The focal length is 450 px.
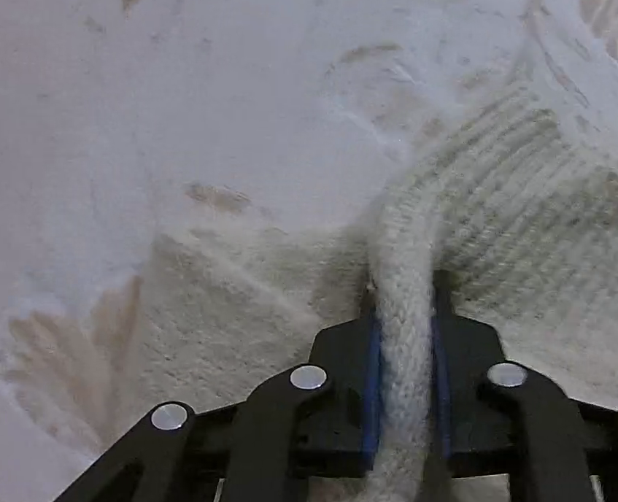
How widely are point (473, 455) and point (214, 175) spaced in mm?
107

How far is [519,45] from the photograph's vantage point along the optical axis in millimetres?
151

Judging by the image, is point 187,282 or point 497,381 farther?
point 187,282

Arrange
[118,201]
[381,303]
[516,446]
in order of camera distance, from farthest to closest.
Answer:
[118,201]
[381,303]
[516,446]

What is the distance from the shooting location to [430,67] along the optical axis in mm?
148

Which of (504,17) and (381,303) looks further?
(504,17)

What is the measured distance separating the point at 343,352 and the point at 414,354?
0.060ft

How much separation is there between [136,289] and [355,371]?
7.5cm

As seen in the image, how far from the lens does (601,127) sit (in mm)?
144

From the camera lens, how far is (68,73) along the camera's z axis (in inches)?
5.70

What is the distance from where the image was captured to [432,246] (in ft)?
0.382

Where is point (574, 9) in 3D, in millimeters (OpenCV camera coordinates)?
(117, -108, 157)

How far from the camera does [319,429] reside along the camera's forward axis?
0.253 ft

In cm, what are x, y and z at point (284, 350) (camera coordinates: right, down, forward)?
(-0.7, 2.6, 11.9)

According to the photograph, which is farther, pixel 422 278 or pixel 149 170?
pixel 149 170

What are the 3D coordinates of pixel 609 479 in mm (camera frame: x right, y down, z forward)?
(51, 45, 62)

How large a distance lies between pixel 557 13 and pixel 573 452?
0.181 metres

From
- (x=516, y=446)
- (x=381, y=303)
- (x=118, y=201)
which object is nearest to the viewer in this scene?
(x=516, y=446)

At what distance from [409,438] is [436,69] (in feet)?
0.400

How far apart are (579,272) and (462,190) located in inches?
1.82

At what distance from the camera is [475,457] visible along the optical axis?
68mm

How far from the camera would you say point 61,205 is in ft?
0.442

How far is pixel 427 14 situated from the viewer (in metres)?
0.153
